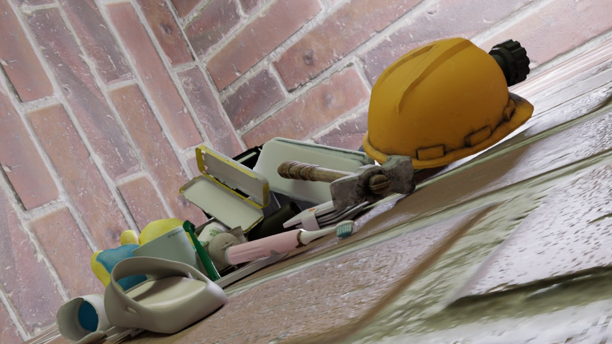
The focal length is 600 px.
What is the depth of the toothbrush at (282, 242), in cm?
75.7
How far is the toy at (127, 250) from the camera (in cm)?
111.7
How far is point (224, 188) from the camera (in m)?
1.077
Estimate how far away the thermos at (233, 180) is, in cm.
123.1
